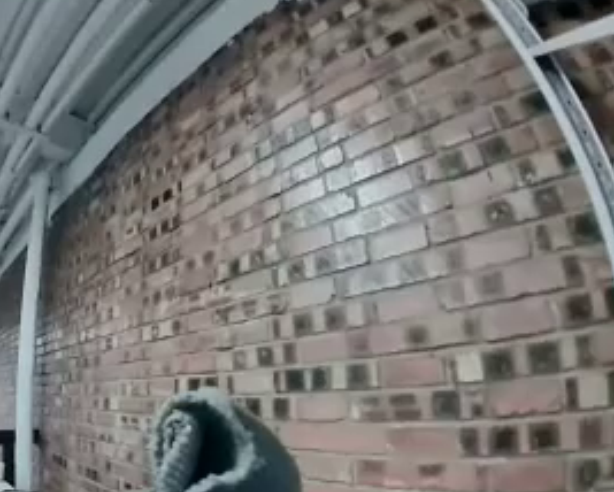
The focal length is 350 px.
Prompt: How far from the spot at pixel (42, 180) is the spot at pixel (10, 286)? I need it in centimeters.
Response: Approximately 121.2 centimeters.

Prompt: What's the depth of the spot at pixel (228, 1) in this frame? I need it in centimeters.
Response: Approximately 126.5 centimeters.

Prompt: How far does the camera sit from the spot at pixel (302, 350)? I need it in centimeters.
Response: Approximately 73.3 centimeters.

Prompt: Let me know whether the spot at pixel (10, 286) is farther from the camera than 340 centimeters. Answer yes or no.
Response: No.

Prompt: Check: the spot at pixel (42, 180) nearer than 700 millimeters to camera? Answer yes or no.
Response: No.

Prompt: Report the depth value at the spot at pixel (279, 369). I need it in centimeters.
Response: Approximately 74.5 centimeters.

